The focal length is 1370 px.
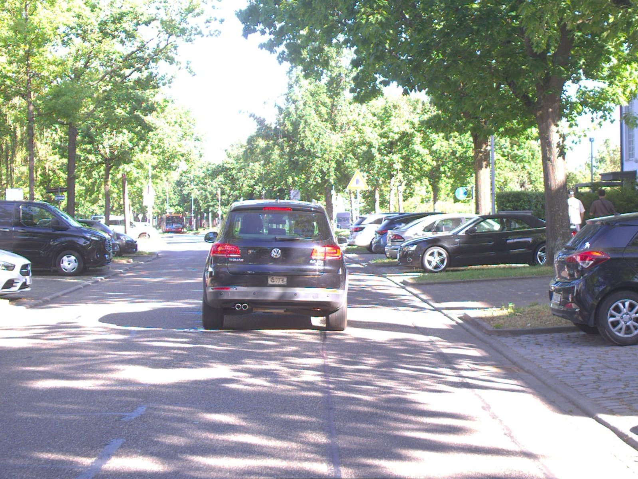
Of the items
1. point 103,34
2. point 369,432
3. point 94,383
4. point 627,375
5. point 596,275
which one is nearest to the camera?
point 369,432

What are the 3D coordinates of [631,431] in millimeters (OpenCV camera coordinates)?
(2221, 1357, 9721)

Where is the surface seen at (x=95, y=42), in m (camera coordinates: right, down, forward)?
(-6.42, -5.60, 39.28)

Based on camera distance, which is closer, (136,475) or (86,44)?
(136,475)

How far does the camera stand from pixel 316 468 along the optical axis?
26.5 ft

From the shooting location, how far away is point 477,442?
9.09 m

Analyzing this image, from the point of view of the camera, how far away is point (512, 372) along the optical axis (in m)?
13.5

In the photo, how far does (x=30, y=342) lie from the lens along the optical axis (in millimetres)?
16249

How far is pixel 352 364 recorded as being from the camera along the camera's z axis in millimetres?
13476

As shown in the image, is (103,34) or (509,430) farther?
(103,34)

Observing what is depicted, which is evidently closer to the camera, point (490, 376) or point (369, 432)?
point (369, 432)

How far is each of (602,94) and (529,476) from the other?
23.4m

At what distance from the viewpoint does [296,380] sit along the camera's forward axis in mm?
12195

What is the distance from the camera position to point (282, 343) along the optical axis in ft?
50.2

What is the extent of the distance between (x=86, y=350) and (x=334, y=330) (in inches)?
135

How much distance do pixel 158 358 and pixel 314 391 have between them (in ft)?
9.76

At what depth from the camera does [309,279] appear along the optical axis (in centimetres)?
1605

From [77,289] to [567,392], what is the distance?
17566 millimetres

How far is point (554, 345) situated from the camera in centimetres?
1577

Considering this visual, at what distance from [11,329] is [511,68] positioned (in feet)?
50.9

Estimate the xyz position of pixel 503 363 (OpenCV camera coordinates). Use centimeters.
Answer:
(194, 129, 1435)

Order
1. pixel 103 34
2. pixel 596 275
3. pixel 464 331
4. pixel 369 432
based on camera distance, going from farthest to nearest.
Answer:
pixel 103 34 > pixel 464 331 > pixel 596 275 > pixel 369 432

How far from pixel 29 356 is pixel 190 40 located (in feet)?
111
